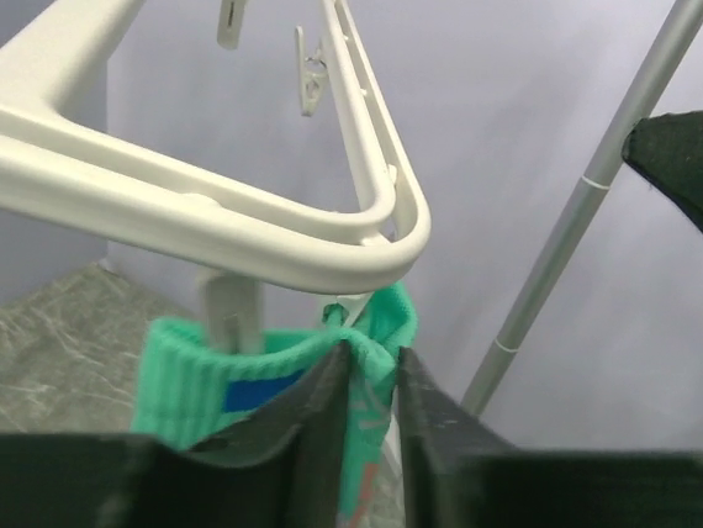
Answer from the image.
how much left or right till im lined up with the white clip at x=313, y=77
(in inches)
About 2.0 in left, I think.

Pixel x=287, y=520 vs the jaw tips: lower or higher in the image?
Pixel x=287, y=520 is lower in the image.

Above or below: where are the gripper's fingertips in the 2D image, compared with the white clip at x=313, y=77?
The gripper's fingertips appear below the white clip at x=313, y=77 in the 2D image.

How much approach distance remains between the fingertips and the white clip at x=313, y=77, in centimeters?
Looks like 23.6 cm.

